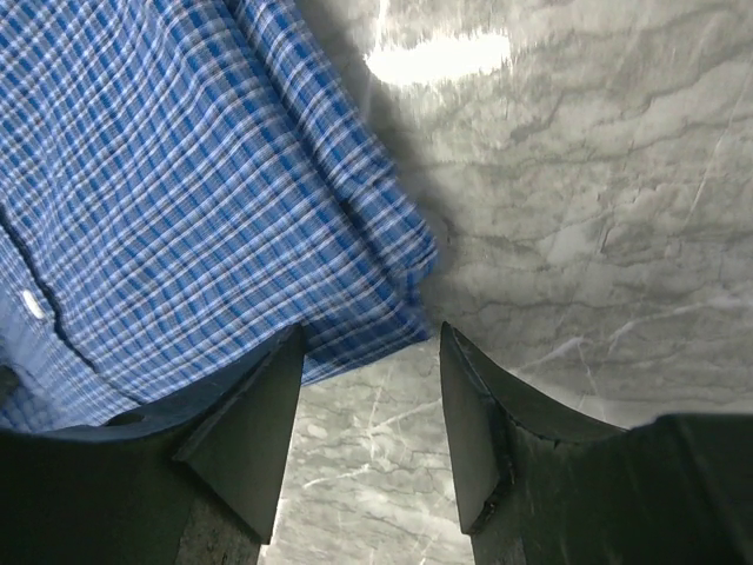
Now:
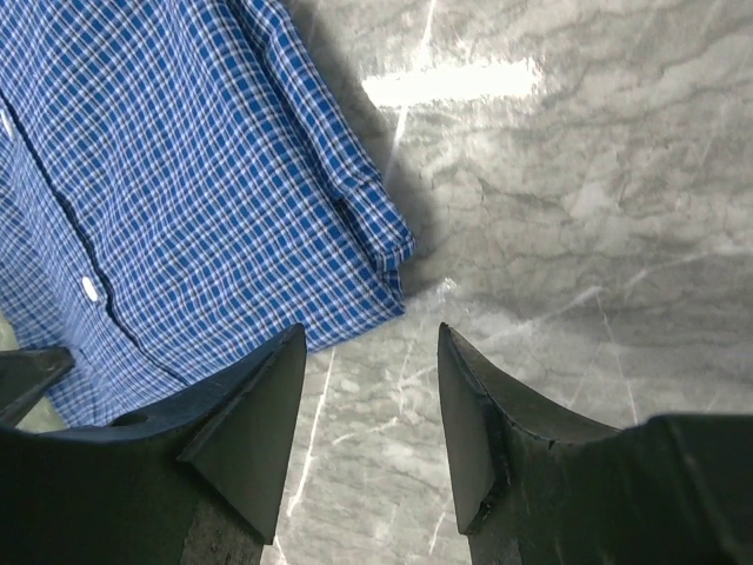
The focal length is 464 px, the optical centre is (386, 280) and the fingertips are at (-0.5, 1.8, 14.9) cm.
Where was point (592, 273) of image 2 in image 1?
[573, 323]
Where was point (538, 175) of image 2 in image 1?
[509, 217]
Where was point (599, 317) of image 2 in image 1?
[582, 369]
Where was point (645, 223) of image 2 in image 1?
[630, 271]
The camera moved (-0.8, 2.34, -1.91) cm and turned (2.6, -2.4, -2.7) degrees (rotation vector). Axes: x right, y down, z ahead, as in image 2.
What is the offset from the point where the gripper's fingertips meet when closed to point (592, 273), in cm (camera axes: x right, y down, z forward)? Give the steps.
Match in image 1: (573, 323)
Lens distortion: small
Without the rotation = (573, 323) rotated by (-2.6, 2.4, 2.7) degrees = (594, 355)
Disparity in y = 355 - 273 = 82 px
Pixels from centre = 355 - 280 = 75 px
Depth = (focal length × move down - pixels from centre × move ahead) / disparity = (464 × 2.34 - 75 × (-1.91)) / 82 = (1085.76 - (-143.25)) / 82 = 1229.01 / 82 = 15.0 cm
Right of the camera = (x - centre x) × depth / focal length = (592 - 386) × 15.0 / 464 = 6.7 cm
Down from the camera = (y - centre y) × depth / focal length = (273 - 280) × 15.0 / 464 = -0.2 cm
Offset = (right, down, depth) - fingertips = (6.7, -0.2, 15.0) - (-0.5, 1.8, 14.9) = (7.2, -2.0, 0.1) cm
Would the fingertips close on that exact spot? no
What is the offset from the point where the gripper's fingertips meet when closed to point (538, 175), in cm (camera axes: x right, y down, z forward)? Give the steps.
Match in image 1: (509, 217)
Lens distortion: small
Without the rotation = (509, 217) rotated by (-2.6, 2.4, 2.7) degrees = (532, 244)
Disparity in y = 244 - 175 = 69 px
Pixels from centre = 244 - 280 = -36 px
Depth = (focal length × move down - pixels from centre × move ahead) / disparity = (464 × 2.34 - (-36) × (-1.91)) / 69 = (1085.76 - 68.76) / 69 = 1017 / 69 = 14.7 cm
Right of the camera = (x - centre x) × depth / focal length = (538 - 386) × 14.7 / 464 = 4.8 cm
Down from the camera = (y - centre y) × depth / focal length = (175 - 280) × 14.7 / 464 = -3.3 cm
Offset = (right, down, depth) - fingertips = (4.8, -3.3, 14.7) - (-0.5, 1.8, 14.9) = (5.3, -5.1, -0.2) cm
Would the fingertips close on that exact spot? no
